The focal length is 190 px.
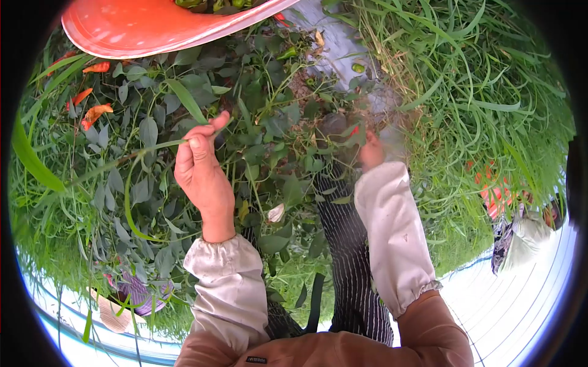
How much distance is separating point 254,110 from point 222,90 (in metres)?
0.10

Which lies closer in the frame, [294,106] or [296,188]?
[294,106]

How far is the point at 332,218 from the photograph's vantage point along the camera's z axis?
1.644ft

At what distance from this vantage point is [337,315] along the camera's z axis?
14.66 inches

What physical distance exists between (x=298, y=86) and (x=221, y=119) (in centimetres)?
33.0

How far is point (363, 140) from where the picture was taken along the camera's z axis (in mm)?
403

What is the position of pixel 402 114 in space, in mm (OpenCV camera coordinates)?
(361, -236, 531)

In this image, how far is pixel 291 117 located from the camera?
1.052ft

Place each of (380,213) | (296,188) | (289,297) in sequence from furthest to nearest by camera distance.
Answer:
(289,297) > (296,188) > (380,213)

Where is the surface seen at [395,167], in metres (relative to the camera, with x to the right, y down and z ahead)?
(0.217, -0.038, 0.365)

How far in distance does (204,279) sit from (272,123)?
0.904 ft

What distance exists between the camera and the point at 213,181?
8.59 inches

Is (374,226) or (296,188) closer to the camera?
(374,226)

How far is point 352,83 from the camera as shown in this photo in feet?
1.31

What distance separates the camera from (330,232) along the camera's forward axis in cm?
49.0

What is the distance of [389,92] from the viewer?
46.7 centimetres

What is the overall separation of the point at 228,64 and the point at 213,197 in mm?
284

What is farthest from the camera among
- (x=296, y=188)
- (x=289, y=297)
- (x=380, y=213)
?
(x=289, y=297)

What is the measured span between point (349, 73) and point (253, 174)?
370 mm

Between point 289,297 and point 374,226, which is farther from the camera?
point 289,297

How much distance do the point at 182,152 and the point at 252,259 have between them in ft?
0.62

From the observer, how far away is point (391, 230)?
0.965 feet

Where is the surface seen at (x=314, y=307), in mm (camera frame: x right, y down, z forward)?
(44, 285, 370)
